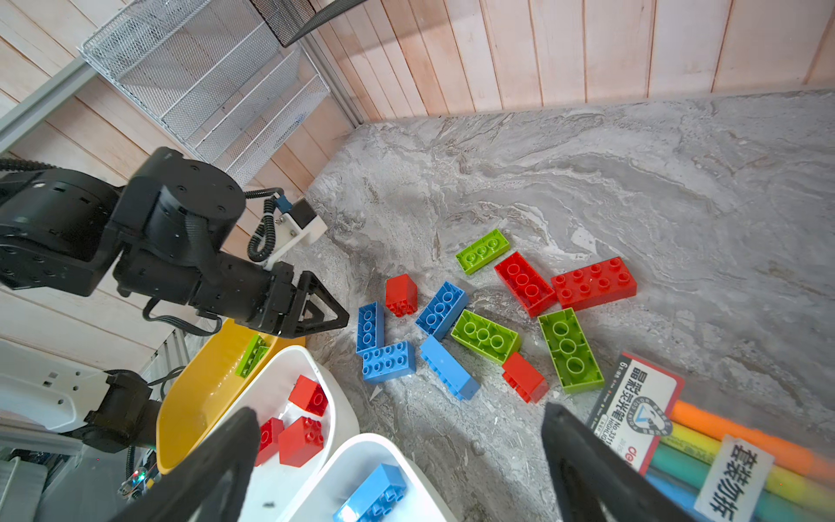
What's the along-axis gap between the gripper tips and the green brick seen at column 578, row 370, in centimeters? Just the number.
12.0
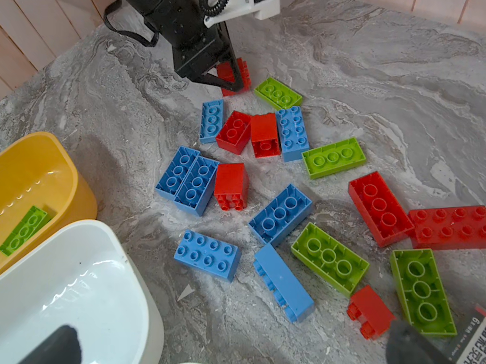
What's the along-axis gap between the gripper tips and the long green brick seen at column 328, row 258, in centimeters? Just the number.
17.1
